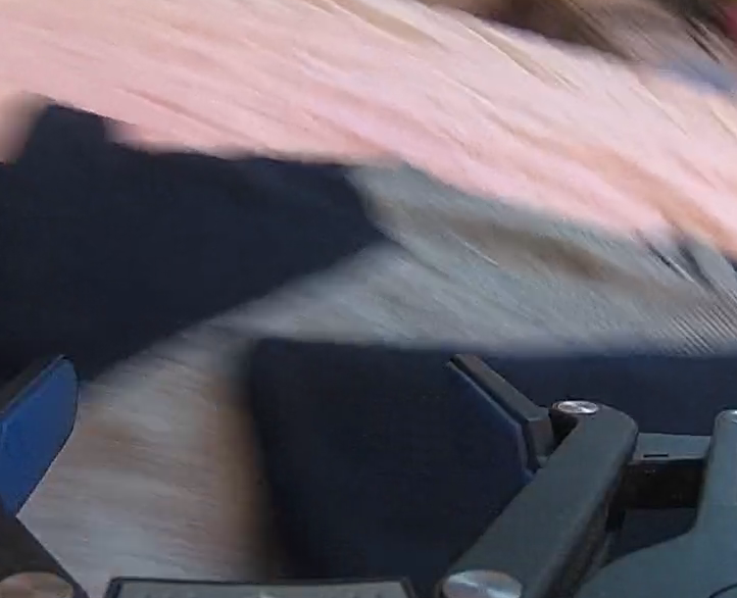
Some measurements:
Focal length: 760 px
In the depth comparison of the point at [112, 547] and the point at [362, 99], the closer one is the point at [112, 547].
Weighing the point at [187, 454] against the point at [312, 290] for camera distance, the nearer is the point at [187, 454].
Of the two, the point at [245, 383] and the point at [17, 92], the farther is the point at [17, 92].
